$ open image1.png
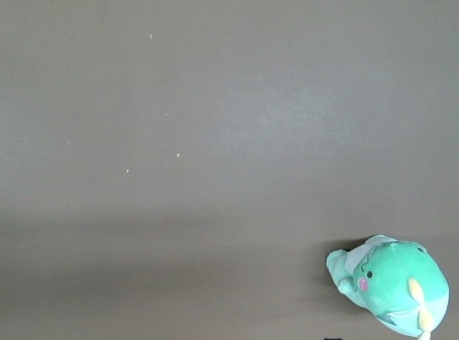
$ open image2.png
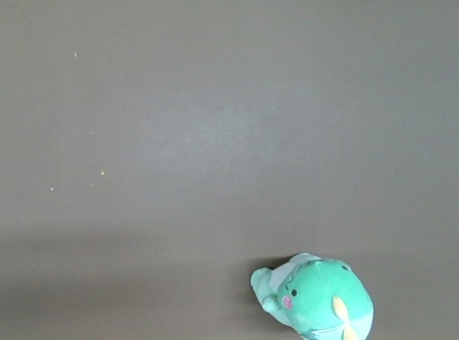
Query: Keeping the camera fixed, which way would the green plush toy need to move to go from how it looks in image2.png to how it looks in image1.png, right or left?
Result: right
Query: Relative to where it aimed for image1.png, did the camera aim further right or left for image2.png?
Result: right
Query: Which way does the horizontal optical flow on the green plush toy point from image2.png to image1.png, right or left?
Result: right
